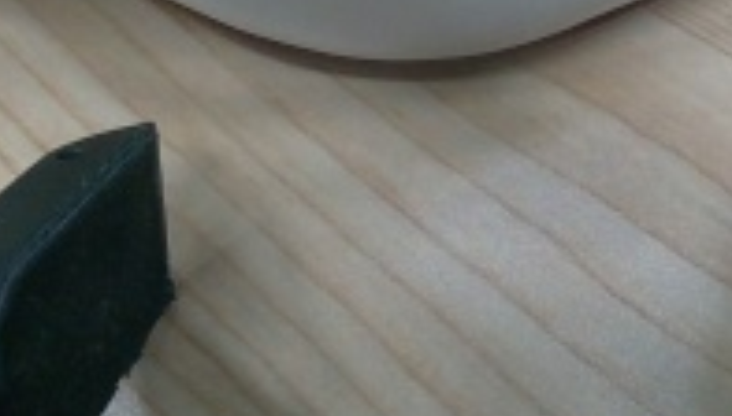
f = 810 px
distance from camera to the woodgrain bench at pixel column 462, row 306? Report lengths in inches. 4.0 inches
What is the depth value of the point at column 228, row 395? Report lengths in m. 0.100 metres
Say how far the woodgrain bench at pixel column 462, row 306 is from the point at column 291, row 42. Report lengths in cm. 4.0 centimetres
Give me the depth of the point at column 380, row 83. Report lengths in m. 0.115 metres
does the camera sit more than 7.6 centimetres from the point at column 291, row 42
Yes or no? Yes
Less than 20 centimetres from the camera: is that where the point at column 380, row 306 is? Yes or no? Yes
